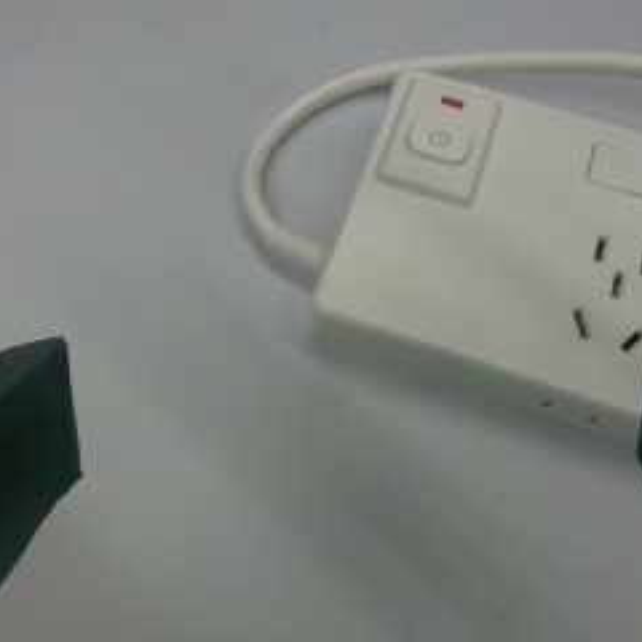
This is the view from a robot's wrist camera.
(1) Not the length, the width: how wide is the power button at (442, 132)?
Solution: About 0.017 metres across.
